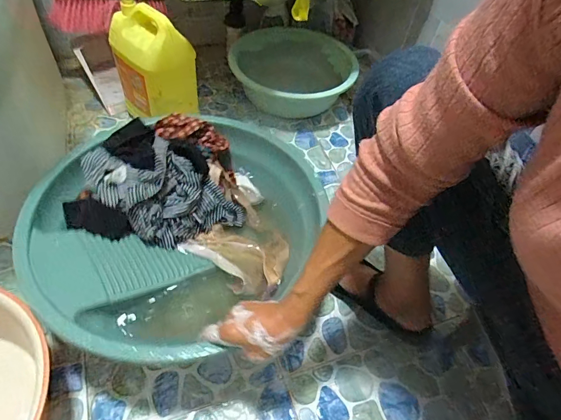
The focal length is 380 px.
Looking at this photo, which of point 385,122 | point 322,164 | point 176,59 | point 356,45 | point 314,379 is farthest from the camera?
point 356,45

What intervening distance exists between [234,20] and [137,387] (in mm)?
1032

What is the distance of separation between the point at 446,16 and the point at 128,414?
43.52 inches

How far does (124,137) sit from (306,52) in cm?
72.7

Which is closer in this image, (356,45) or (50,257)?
(50,257)

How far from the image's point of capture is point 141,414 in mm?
576

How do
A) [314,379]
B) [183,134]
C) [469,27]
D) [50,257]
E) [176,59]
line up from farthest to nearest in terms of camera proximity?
[176,59] > [183,134] > [314,379] > [50,257] > [469,27]

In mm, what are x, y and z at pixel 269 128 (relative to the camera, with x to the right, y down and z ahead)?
(-29, -226, 1040)

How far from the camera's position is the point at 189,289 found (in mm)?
624

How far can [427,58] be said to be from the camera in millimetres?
986

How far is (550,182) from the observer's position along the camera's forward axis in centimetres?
24.8

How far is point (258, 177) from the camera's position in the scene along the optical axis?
2.571ft

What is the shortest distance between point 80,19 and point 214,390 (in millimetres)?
1070

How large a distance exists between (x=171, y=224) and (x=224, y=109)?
1.740ft

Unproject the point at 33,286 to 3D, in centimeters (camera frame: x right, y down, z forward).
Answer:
(-34.4, 10.7, 52.4)

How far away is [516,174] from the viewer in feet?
1.421

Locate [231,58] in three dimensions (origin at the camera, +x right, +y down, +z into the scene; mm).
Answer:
(-135, -421, 1048)

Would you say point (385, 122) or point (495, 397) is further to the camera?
point (495, 397)

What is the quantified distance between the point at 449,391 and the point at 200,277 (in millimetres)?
471

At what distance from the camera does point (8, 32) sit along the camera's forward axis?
0.930 m

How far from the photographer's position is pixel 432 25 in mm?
978

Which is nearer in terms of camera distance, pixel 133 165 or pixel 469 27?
pixel 469 27

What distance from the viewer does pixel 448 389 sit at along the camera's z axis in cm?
64.9
